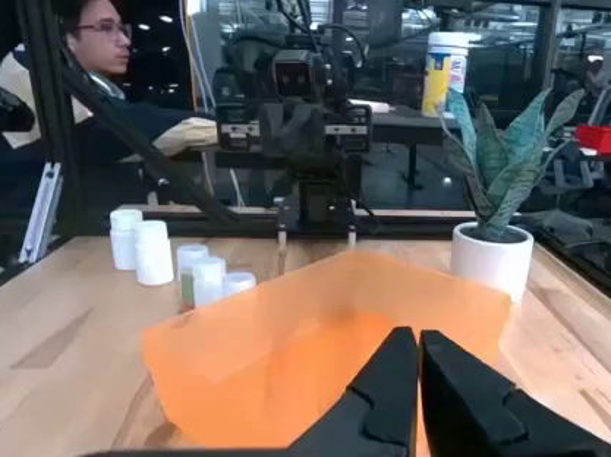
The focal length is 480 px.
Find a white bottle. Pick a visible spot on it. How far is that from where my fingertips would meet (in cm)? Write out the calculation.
Where the fingertips would meet: pixel (424, 345), depth ≈ 10.9 cm
White bottle: pixel (153, 243), depth ≈ 55.2 cm
Forward = object depth - fingertip depth = 55.2 - 10.9 = 44.3 cm
Right of the fingertips ≈ -27.3 cm
Down from the fingertips ≈ -4.2 cm
Straight-line distance = √(forward² + right² + down²) = √(44.3² + (-27.3)² + (-4.2)²) = 52.2 cm
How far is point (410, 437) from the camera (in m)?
0.061
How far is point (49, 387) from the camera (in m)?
0.377
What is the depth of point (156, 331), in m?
0.335
